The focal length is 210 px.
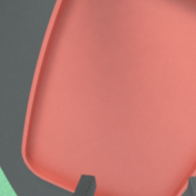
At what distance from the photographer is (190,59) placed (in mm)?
187

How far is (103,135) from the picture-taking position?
0.780ft

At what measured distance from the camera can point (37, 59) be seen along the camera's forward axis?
0.751 ft

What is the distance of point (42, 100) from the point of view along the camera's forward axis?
0.791 ft

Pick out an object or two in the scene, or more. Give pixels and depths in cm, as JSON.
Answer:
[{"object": "tray", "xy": [135, 86], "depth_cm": 21.0}]

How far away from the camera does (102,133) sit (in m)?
0.237

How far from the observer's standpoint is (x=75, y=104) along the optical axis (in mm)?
233

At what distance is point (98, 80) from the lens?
0.712ft

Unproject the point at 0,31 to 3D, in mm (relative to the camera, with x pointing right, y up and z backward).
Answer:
(-123, 78, -229)

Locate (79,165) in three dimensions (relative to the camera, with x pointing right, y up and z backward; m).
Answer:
(-0.027, -0.086, -0.262)

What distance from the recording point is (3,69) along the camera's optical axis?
0.245 meters
